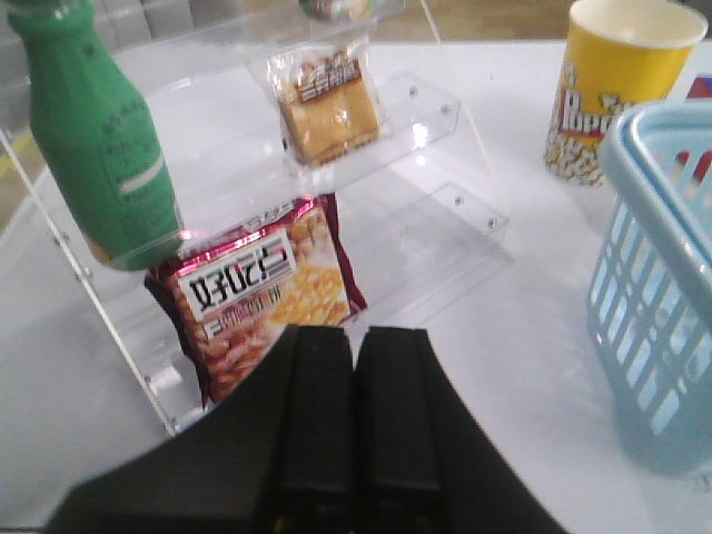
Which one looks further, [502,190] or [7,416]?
[502,190]

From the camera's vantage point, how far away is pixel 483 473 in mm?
75

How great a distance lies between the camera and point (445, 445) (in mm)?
79

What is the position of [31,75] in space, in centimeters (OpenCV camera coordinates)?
(-17.2, -8.8, 29.1)

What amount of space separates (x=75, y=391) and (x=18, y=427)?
0.144 ft

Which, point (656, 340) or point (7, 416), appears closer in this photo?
point (656, 340)

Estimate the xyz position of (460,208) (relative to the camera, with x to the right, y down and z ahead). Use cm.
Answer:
(11.0, -3.6, 58.0)

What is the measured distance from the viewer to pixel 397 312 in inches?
18.99

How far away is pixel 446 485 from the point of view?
0.072 meters

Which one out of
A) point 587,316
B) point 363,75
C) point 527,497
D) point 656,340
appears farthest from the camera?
point 587,316

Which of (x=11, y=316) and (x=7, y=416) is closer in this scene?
(x=7, y=416)

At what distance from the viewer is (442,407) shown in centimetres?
8.9

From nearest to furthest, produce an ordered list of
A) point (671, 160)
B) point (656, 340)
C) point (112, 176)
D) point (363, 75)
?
point (112, 176), point (656, 340), point (671, 160), point (363, 75)

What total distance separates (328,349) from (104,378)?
1.299 feet

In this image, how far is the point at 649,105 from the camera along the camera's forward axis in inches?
14.75

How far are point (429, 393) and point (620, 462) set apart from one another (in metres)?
0.367

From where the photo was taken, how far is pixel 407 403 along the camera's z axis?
0.088 metres

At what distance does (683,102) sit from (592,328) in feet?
0.620

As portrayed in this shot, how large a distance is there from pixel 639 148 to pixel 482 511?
12.76 inches

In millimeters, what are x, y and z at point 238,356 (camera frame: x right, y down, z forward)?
(-84, 81, 390)

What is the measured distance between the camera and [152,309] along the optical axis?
0.486 m

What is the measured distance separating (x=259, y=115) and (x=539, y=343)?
44.9 cm

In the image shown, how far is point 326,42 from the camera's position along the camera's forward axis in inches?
17.11
